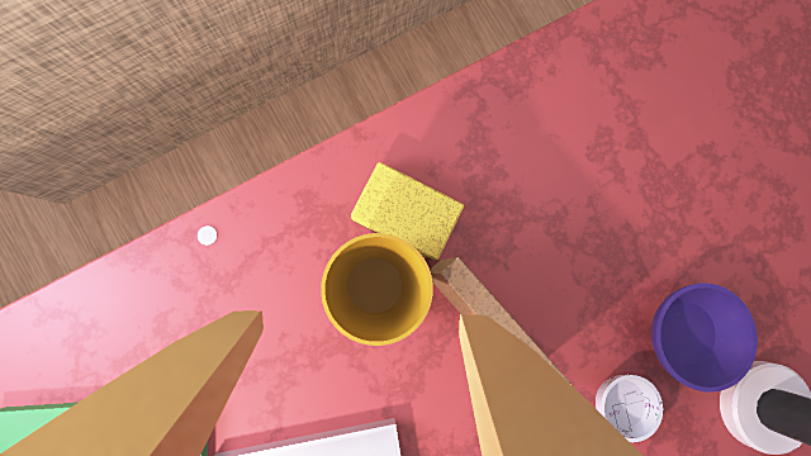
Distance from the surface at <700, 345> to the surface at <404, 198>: 34.5 centimeters
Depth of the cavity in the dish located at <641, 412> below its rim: 1.7 centimeters
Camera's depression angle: 83°
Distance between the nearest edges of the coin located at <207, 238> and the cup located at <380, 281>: 13.3 centimeters
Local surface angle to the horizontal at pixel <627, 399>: 0°
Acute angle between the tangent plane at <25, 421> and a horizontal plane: 0°
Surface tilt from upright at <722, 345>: 41°
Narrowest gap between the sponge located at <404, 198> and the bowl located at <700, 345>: 21.8 centimeters
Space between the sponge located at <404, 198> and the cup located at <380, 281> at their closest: 1.5 centimeters
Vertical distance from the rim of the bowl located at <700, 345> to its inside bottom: 3.0 centimeters
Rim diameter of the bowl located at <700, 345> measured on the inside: 9.6 centimeters
